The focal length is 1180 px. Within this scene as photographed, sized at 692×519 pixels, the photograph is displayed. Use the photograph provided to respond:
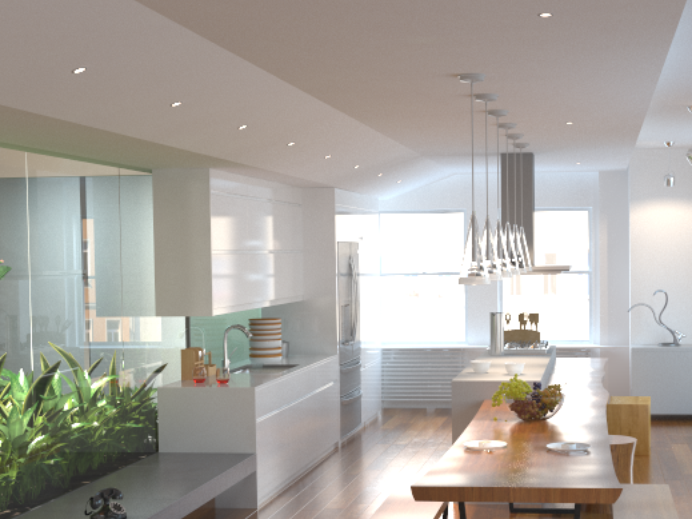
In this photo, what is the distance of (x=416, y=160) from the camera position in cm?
1043

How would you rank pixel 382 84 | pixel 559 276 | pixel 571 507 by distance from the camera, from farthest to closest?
pixel 559 276, pixel 571 507, pixel 382 84

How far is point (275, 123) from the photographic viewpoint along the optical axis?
673 centimetres

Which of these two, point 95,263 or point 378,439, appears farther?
point 378,439

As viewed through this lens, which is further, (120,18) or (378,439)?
(378,439)

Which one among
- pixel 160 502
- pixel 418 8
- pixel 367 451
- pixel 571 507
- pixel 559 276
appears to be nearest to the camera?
pixel 418 8

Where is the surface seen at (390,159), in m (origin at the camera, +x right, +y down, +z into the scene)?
(0.37, -0.82, 9.76)

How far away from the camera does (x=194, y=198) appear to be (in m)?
8.00

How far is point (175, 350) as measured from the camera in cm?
844

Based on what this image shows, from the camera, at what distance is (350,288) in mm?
10802

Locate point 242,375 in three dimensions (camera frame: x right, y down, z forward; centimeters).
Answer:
(-75, 85, 872)

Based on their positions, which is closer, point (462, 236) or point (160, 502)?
point (160, 502)

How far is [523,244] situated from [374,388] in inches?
134

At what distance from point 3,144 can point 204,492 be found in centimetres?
225

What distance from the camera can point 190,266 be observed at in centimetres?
801

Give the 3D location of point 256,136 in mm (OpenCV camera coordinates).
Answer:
(-507, -704, 6926)

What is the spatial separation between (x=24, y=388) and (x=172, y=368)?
2.14 meters

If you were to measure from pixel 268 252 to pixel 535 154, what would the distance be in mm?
2489

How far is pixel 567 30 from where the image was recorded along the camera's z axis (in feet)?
14.6

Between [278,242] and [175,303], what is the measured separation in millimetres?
1724

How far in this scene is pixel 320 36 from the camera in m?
4.62

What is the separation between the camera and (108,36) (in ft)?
14.0

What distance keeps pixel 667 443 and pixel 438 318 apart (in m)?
3.50
